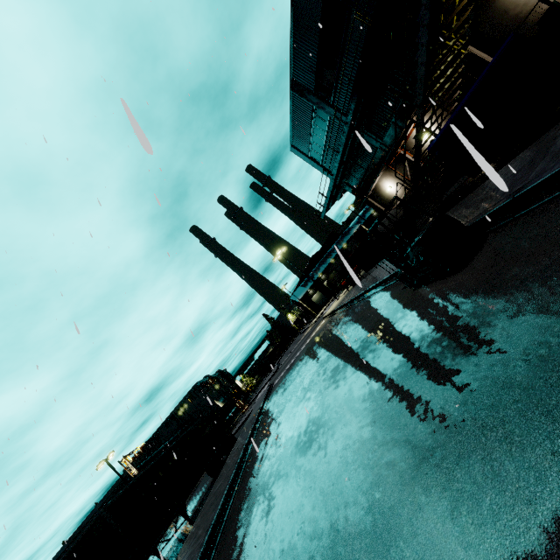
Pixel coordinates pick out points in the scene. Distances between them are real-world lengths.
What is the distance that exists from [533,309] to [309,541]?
4.46 m

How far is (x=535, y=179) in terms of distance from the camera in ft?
17.7

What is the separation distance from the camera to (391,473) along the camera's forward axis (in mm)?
3584

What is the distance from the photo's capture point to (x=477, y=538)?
217 centimetres

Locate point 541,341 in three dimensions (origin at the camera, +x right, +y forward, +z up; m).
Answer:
(2.76, 2.96, -0.65)

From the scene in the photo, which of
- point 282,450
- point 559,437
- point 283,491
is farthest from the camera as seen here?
point 282,450

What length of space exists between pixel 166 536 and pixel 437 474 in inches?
982

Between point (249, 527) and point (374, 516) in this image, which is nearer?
point (374, 516)

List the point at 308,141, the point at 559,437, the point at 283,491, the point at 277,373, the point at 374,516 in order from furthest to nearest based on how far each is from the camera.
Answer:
1. the point at 277,373
2. the point at 308,141
3. the point at 283,491
4. the point at 374,516
5. the point at 559,437

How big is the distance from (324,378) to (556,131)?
9924mm

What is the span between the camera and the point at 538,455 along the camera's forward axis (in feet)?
7.22

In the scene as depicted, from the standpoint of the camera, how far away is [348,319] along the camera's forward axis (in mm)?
16891

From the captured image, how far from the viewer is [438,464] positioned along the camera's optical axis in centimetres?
302

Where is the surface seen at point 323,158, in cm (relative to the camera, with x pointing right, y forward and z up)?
(454, 2938, 1271)

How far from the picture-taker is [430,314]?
6184mm

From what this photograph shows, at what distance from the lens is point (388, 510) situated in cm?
318

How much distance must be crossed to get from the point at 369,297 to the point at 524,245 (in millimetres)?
11354

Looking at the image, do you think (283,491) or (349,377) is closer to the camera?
(283,491)

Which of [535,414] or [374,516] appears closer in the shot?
[535,414]

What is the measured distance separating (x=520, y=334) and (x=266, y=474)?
331 inches

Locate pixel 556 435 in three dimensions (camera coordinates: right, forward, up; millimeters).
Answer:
(2159, 2189, -1214)

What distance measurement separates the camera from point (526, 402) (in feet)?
8.57

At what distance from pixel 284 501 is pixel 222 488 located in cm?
822
